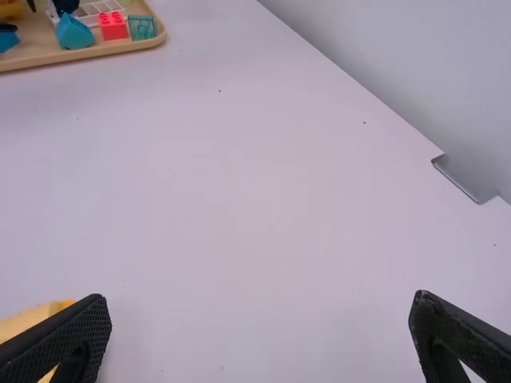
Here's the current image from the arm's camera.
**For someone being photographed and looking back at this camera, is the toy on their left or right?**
right

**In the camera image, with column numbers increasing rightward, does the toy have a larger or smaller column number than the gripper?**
smaller

